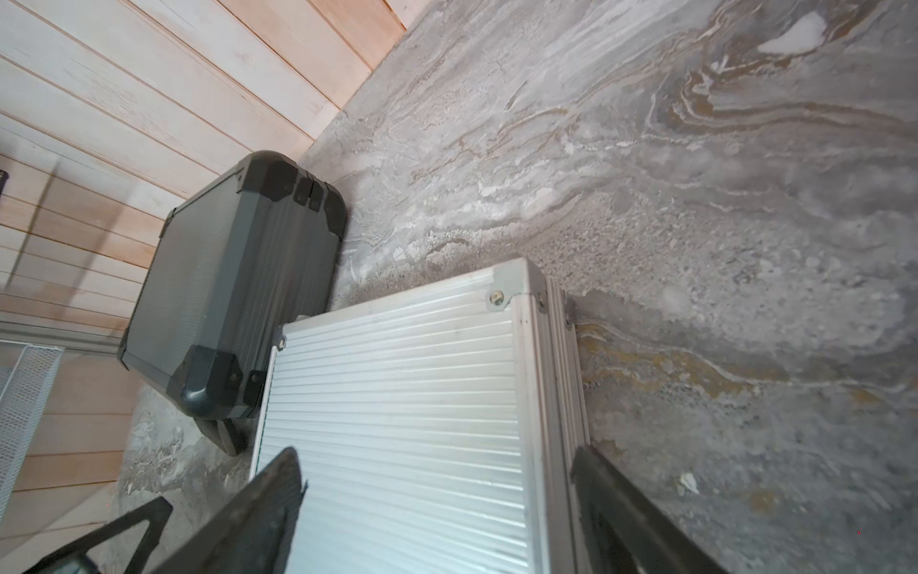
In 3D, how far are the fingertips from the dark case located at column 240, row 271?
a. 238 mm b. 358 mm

a.

